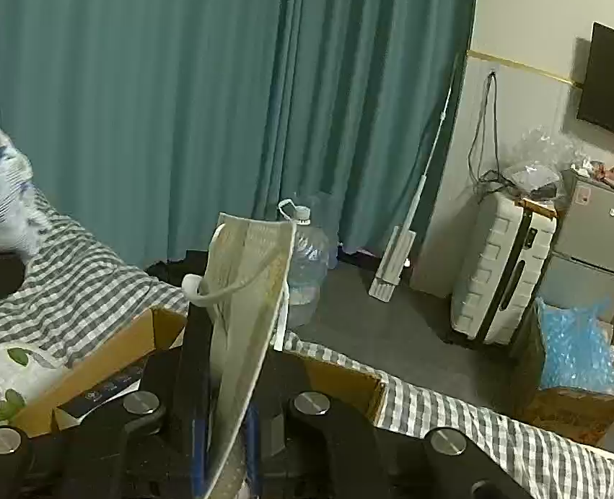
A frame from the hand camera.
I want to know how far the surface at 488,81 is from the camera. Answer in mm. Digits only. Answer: 1769
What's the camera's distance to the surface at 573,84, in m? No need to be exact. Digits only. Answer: 1.61
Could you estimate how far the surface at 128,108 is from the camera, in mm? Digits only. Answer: 1268
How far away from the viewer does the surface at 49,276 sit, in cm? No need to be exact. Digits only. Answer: 55
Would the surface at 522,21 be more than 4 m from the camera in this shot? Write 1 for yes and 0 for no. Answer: 0
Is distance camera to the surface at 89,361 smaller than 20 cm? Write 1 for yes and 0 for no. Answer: 0
